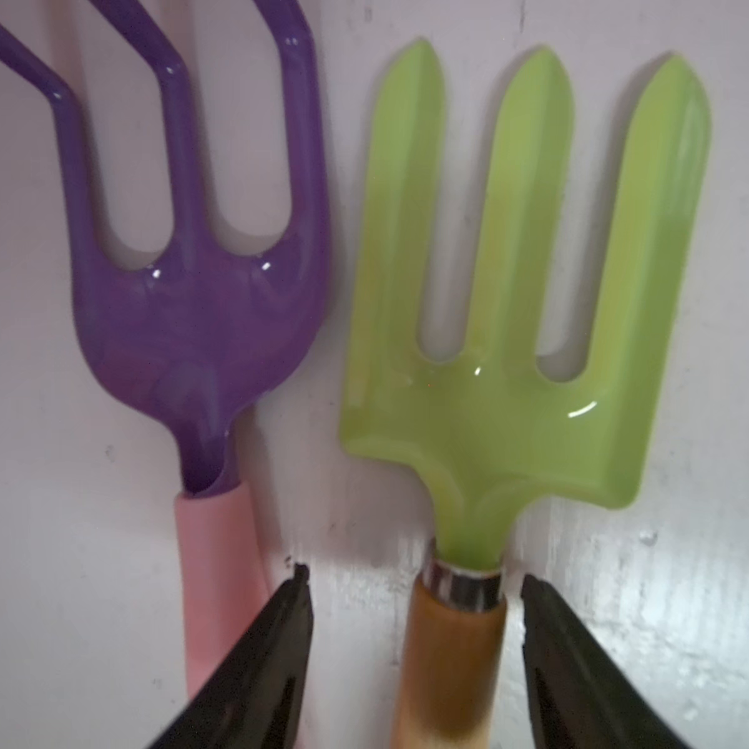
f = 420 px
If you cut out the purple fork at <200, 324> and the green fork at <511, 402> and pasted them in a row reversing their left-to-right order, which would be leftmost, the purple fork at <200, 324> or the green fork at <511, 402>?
the green fork
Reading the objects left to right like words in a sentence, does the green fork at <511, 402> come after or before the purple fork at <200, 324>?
after
